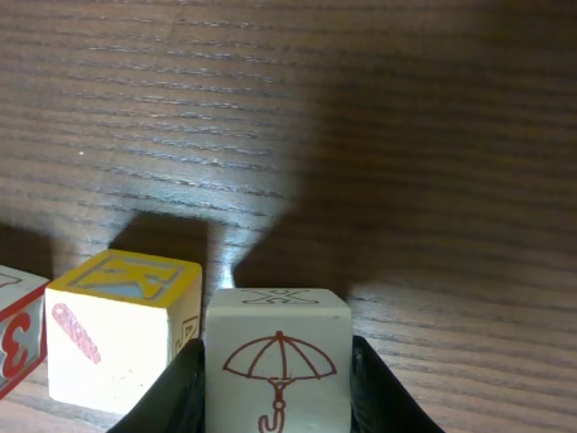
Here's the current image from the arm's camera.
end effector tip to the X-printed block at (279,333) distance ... 0.6 inches
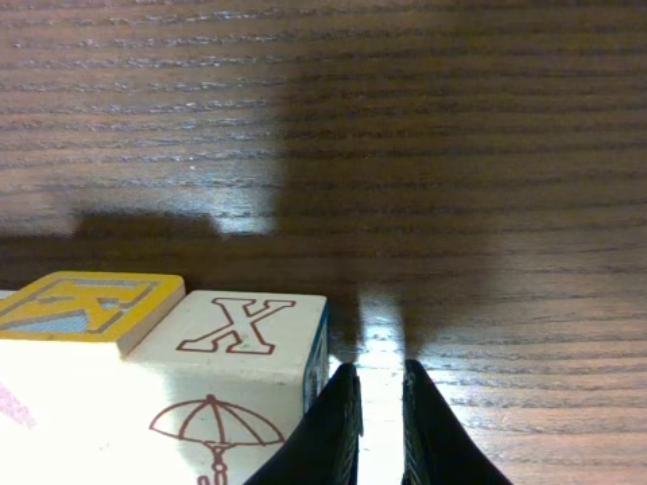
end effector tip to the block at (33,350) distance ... 2.5 inches
